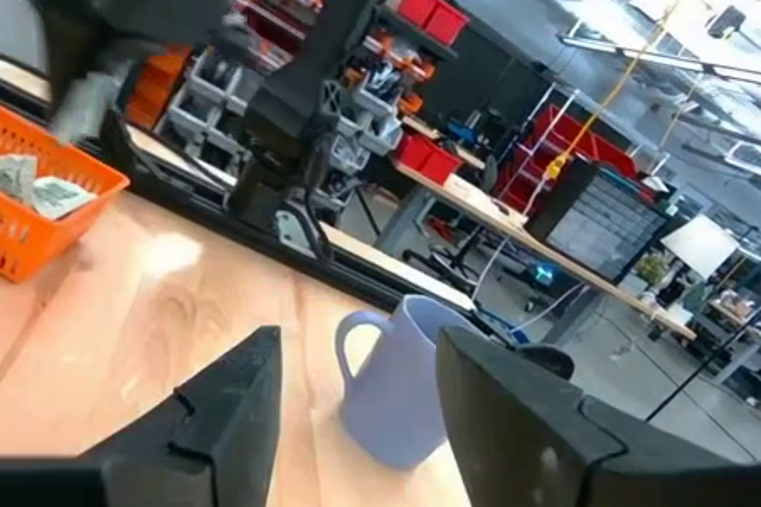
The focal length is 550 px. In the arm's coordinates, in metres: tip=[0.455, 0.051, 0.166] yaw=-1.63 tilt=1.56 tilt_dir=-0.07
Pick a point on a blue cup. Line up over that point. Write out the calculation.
Blue cup: at (389, 411)
Going straight down, the gripper lands: below the picture
Error right in the picture: about 0.123 m
Error up in the picture: about 0.205 m
Picture right, in the arm's axes = (cos(yaw), sin(yaw)) = (cos(-1.63), sin(-1.63)) = (-0.059, -0.998)
Picture up, in the arm's axes = (-sin(yaw), cos(yaw)) = (0.998, -0.059)
Move = error right * picture right + error up * picture up = 0.123 * (-0.059, -0.998) + 0.205 * (0.998, -0.059) = (0.197, -0.135) m
New position = tip + move = (0.455, 0.051) + (0.197, -0.135) = (0.652, -0.084) m
Length of the move = sqrt(0.197^2 + (-0.135)^2) = 0.239 m
Lined up before the move (within 0.02 m)? 0.239 >= 0.02, so no
